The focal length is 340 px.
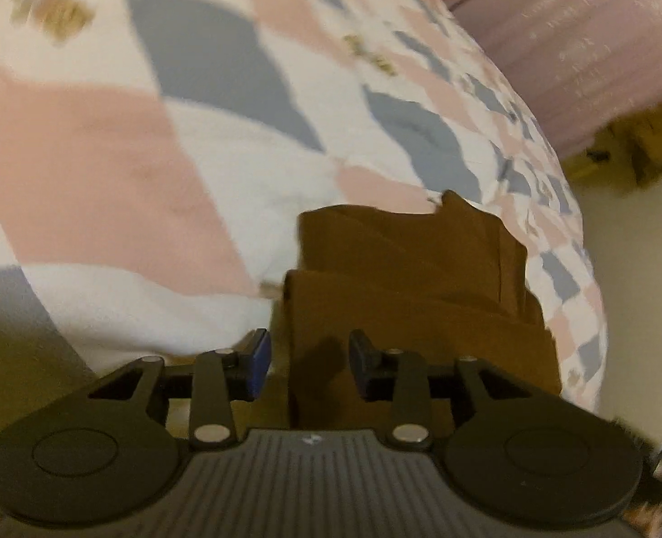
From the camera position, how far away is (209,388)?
7.9 centimetres

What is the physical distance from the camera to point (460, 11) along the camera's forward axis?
1.069 m

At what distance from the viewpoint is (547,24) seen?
967 millimetres

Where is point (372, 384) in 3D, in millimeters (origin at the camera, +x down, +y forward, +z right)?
(36, 102, 13)

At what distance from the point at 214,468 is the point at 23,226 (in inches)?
5.46

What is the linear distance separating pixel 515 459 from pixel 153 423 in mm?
74

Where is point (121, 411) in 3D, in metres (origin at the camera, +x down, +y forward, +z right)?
(0.033, 0.061, -0.047)

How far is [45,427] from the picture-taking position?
48 millimetres

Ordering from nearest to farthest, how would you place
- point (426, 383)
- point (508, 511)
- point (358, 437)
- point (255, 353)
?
1. point (508, 511)
2. point (358, 437)
3. point (426, 383)
4. point (255, 353)

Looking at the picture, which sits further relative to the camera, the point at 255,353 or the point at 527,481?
the point at 255,353

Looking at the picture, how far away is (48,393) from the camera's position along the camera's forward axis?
0.094 m

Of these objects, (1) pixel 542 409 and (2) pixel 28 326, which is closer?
(1) pixel 542 409

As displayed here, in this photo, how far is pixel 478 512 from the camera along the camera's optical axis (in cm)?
4.0

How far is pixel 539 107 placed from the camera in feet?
4.421

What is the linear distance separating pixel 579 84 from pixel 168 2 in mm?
1803

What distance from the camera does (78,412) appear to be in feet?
0.184

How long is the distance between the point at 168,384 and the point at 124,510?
54 millimetres

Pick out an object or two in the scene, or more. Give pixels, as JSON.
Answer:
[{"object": "brown garment", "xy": [413, 291]}, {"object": "pale floor", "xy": [627, 261]}, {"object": "checked quilt", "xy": [146, 156]}]
